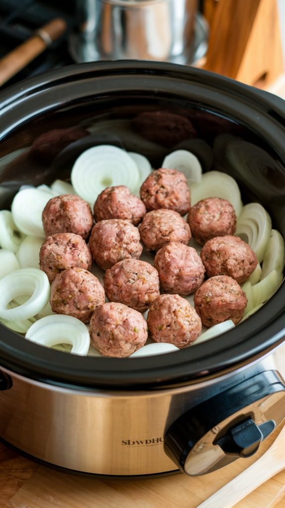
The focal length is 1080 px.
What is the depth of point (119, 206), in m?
0.846
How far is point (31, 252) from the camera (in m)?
0.849
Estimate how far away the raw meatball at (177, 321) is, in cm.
76.6
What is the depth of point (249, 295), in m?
0.809
